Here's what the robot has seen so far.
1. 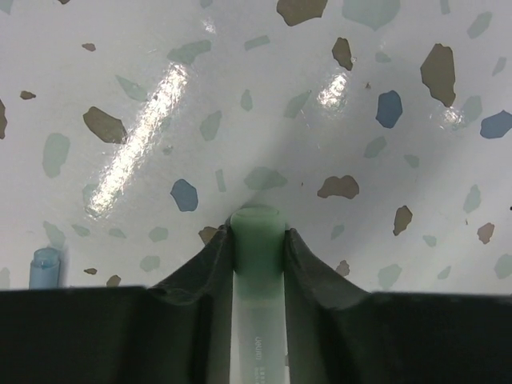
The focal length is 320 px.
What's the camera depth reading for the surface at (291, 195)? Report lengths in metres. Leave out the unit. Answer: 0.148
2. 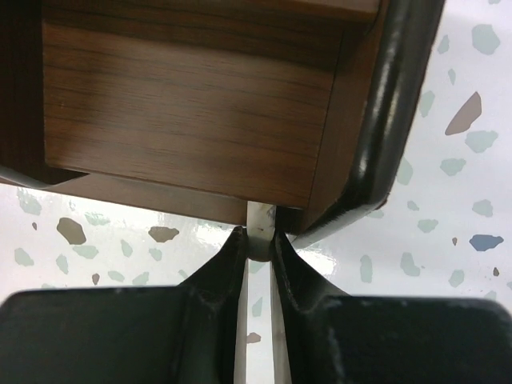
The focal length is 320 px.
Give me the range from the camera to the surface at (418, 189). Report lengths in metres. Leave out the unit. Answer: 0.190
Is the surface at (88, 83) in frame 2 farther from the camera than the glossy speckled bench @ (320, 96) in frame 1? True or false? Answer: False
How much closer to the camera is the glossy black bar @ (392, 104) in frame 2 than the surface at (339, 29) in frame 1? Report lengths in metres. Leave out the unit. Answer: 0.078
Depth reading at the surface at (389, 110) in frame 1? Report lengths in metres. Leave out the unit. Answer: 0.138
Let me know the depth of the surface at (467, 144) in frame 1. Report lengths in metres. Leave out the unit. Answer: 0.144
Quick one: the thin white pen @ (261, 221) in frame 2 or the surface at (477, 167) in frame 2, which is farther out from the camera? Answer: surface at (477, 167) in frame 2
